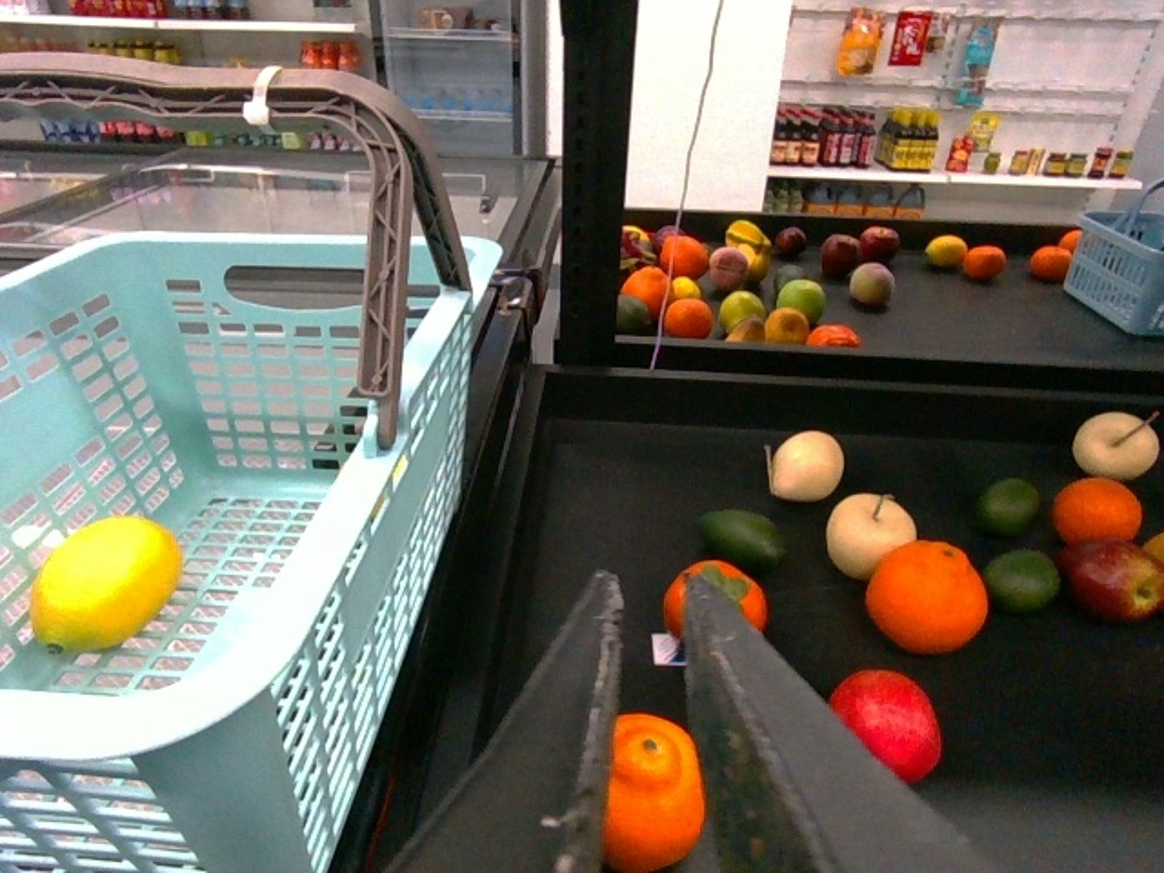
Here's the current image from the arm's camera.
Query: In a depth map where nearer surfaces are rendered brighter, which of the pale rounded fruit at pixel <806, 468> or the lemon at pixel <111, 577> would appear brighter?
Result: The lemon.
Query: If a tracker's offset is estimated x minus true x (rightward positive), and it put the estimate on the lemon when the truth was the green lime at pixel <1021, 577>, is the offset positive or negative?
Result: Negative.
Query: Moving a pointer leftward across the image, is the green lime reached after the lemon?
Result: No.
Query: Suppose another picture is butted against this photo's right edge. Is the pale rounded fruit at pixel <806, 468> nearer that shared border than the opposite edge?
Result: Yes.
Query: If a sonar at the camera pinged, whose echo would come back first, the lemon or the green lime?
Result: The lemon.
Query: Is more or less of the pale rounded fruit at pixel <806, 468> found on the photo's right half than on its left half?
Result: More.
